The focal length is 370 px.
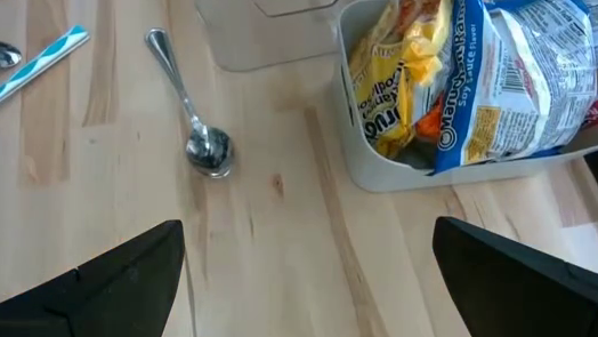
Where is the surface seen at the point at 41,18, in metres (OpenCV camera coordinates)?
(-0.260, -0.151, 0.364)

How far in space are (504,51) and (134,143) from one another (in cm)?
28.9

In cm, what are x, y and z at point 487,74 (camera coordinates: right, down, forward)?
(11.4, -5.7, 23.0)

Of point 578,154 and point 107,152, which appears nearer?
point 578,154

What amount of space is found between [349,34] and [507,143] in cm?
14.0

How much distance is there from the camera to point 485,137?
0.239 metres

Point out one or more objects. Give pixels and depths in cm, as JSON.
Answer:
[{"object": "snack bag", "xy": [514, 70], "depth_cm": 23.1}]

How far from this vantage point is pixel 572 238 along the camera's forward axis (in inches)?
12.31

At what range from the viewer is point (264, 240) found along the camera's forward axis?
0.296 metres

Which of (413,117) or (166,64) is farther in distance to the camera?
(166,64)

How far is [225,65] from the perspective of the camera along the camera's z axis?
355mm

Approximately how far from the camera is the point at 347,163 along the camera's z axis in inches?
12.56

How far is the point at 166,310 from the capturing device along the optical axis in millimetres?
90

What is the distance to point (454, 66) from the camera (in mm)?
240

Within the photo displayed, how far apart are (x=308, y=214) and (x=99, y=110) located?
0.691 ft

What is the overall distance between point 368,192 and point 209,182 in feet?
0.440

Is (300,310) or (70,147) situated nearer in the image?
(300,310)

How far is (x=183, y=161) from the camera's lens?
1.039 feet
